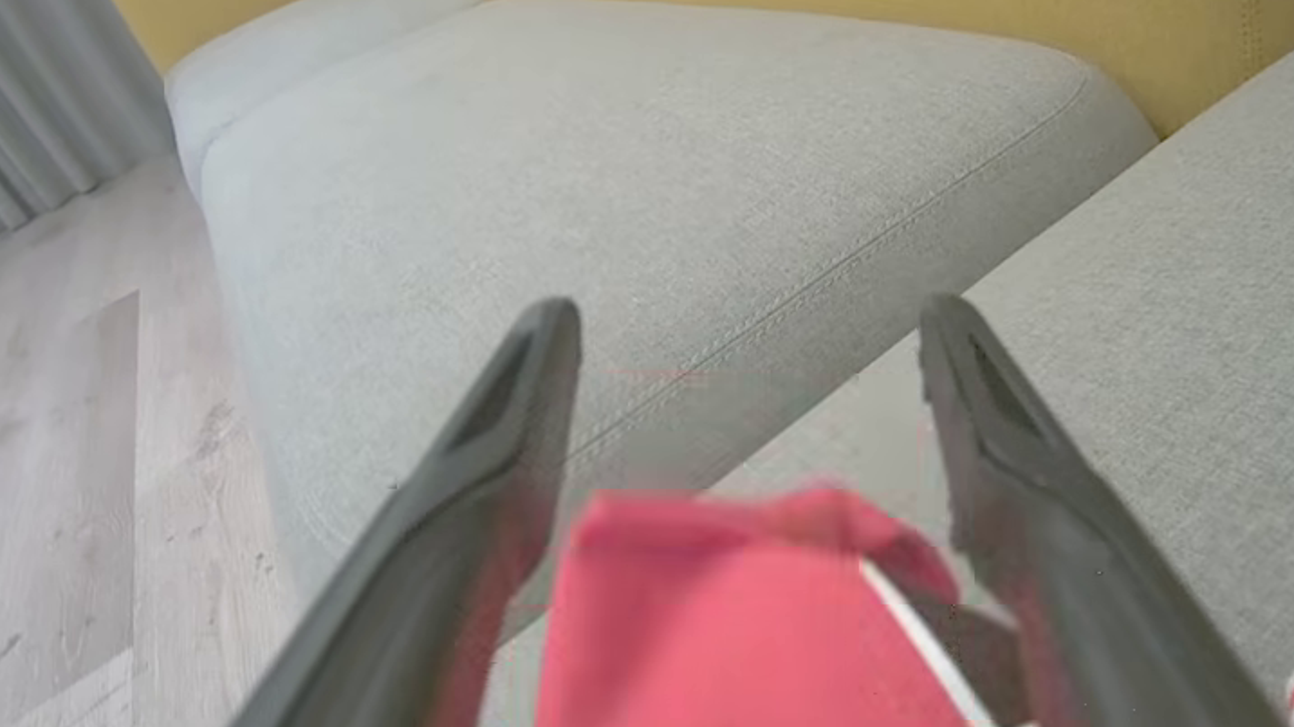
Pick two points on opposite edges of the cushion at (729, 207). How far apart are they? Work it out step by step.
Actual size ≈ 62.3 cm
Edge pixels: (235, 342), (1125, 99)
Size in the image = √((1125 - 235)² + (342 - 99)²) = 923 px
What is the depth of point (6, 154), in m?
2.736
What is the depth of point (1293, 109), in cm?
38.6
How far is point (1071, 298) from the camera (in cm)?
31.7
